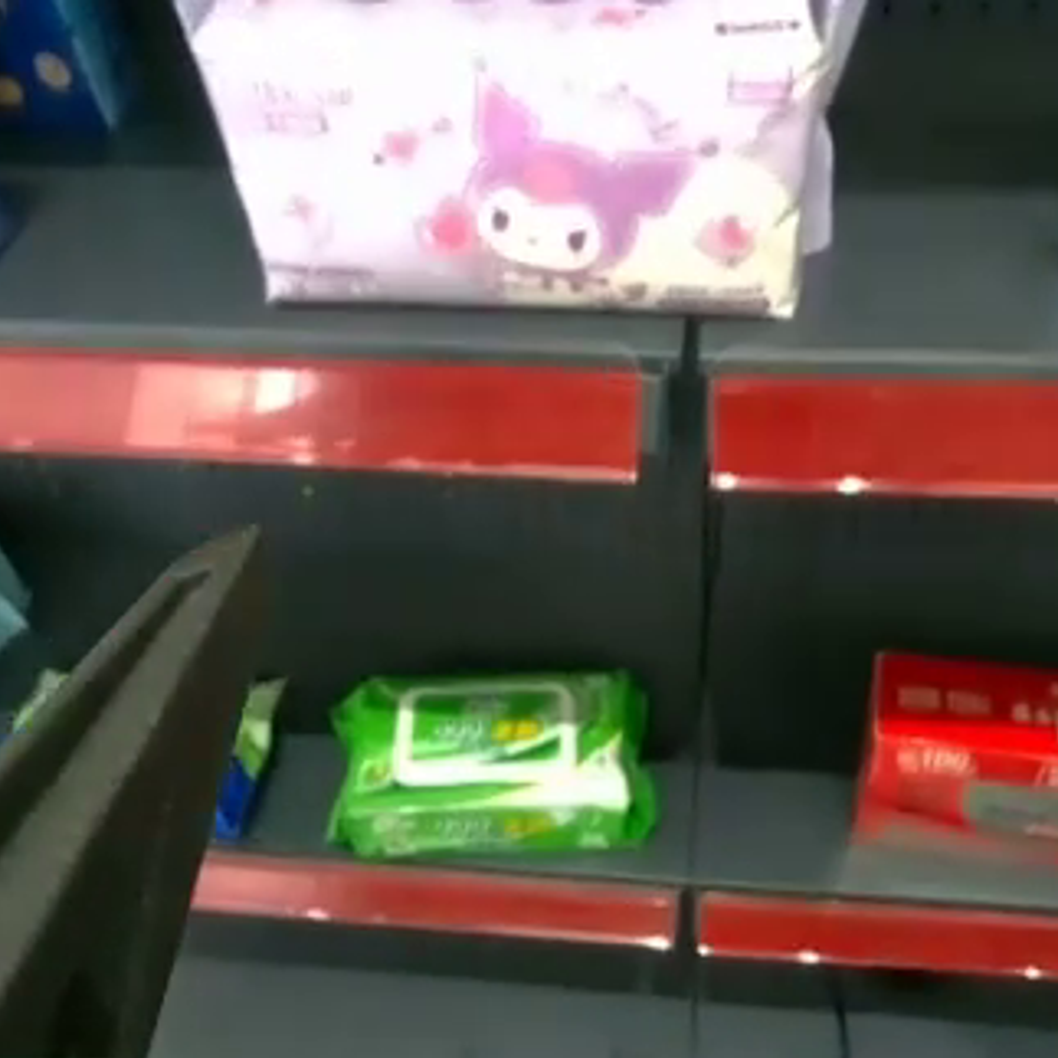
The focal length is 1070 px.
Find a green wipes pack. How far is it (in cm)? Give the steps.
Position in the image: (496, 761)
Endpoints: (346, 770), (637, 760)
Size in pixels = √((637 - 346)² + (770 - 760)²) = 291 px
Actual size ≈ 19.7 cm
Distance from the camera = focal length × actual size / size in pixels = 1070 × 19.7 / 291 = 72.4 cm
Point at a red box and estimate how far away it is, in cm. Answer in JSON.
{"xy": [1000, 755], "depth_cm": 61.0}
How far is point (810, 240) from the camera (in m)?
0.419
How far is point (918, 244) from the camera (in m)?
0.427
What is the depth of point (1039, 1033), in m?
0.982
